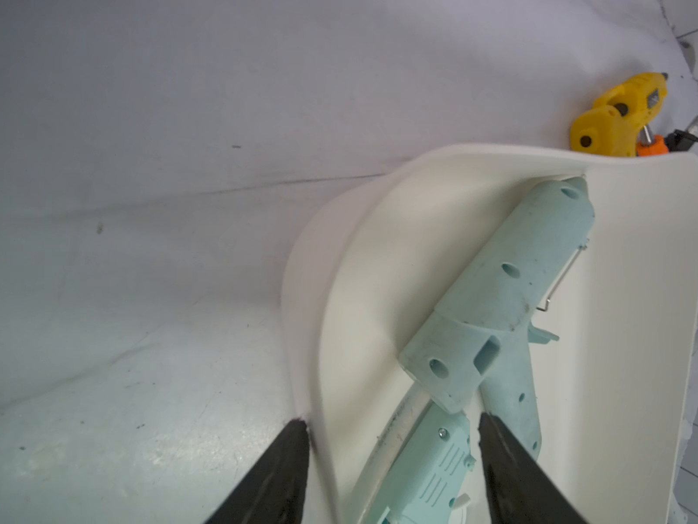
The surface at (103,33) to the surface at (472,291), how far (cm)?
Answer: Best guess: 15.5 centimeters.
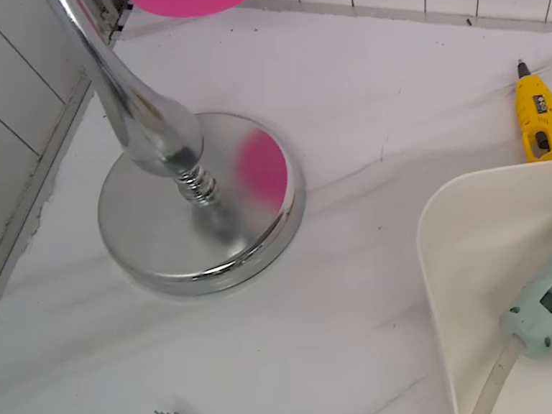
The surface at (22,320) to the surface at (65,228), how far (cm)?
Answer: Best guess: 6.8 centimeters.
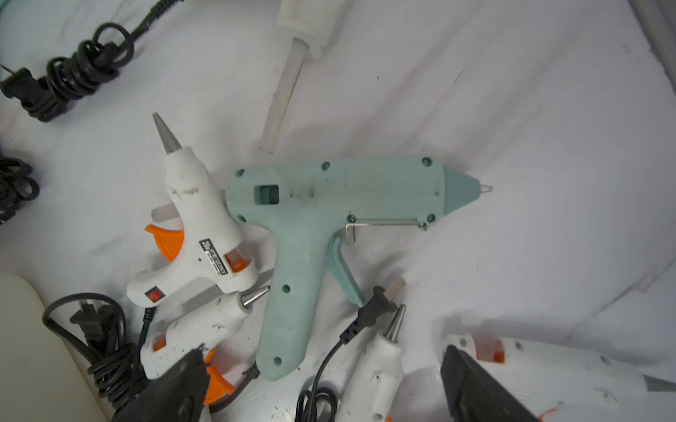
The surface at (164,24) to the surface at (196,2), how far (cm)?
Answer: Best guess: 3.8 centimeters.
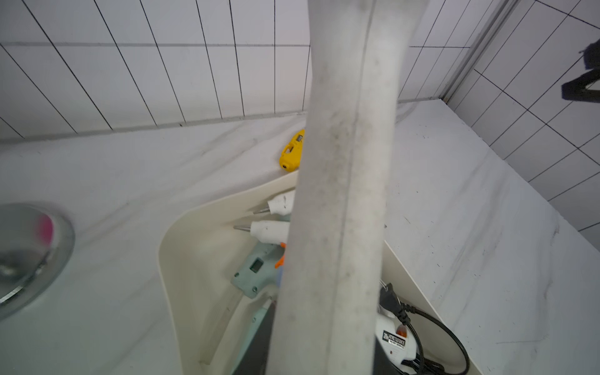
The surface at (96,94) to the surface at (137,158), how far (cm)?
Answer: Best guess: 11.0 centimeters.
